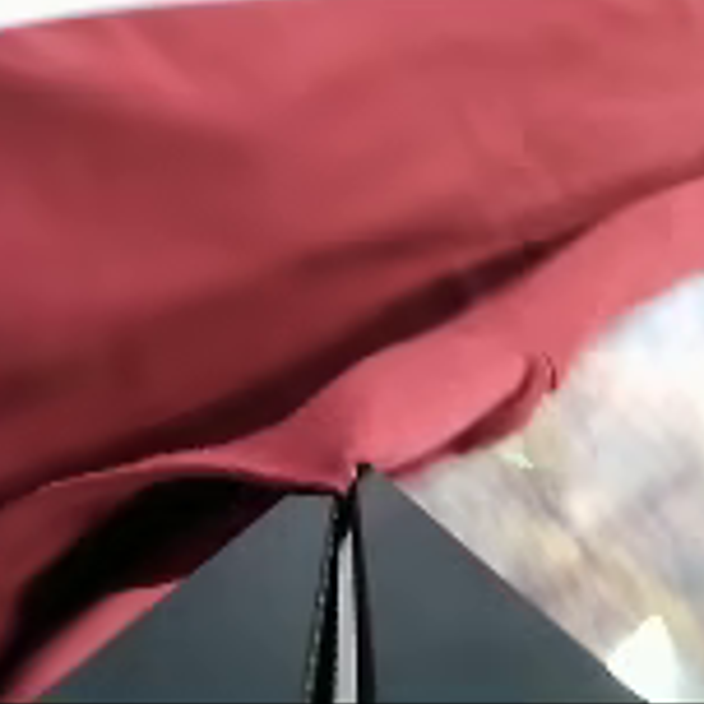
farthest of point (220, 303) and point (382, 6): Point (382, 6)
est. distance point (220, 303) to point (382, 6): 15.1 cm
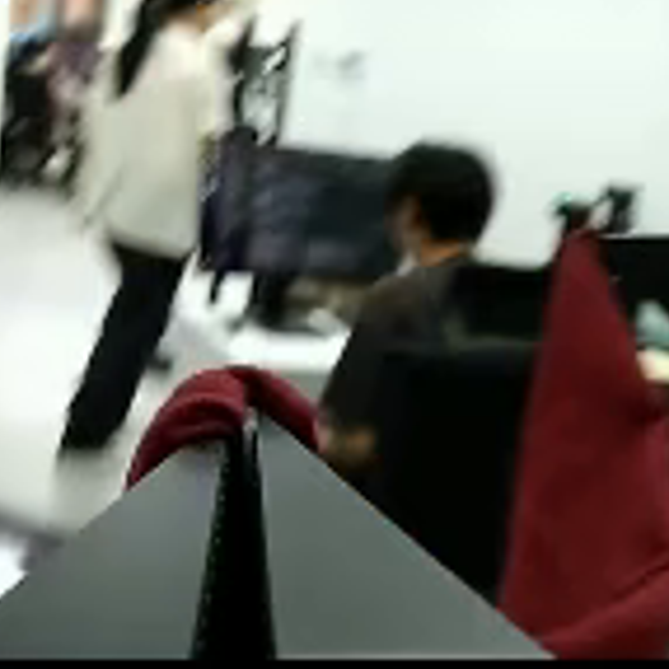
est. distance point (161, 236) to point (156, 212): 6.1 cm
